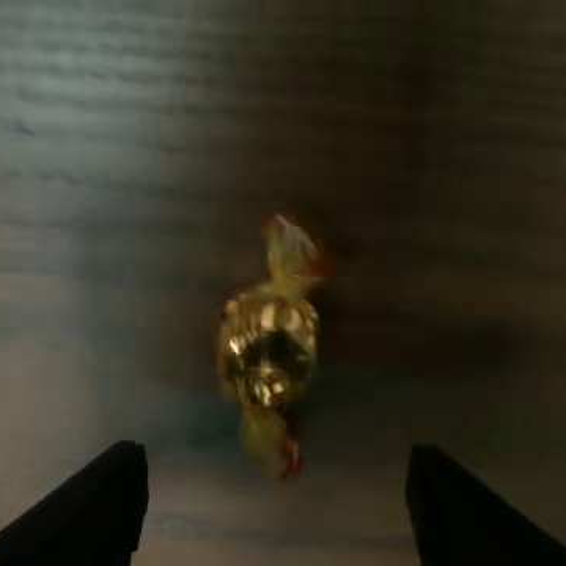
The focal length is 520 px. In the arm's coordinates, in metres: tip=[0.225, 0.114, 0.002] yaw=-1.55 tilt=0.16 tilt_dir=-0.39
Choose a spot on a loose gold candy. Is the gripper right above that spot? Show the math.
Loose gold candy: at (268, 356)
Spot straight below the gripper: (283, 422)
Error right in the image ≈ -0.004 m
Error up in the image ≈ 0.018 m
Image right, in the arm's axes = (cos(yaw), sin(yaw)) = (cos(-1.55), sin(-1.55)) = (0.021, -1.000)
Image up, in the arm's axes = (-sin(yaw), cos(yaw)) = (1.000, 0.021)
Move = error right × image right + error up × image up = -0.004 × (0.021, -1.000) + 0.018 × (1.000, 0.021) = (0.018, 0.004) m
Goal = tip + move = (0.225, 0.114) + (0.018, 0.004) = (0.243, 0.118) m
Distance to move = √(0.018² + 0.004²) = 0.018 m
Lined up (within 0.02 m)? 0.018 < 0.02, so yes
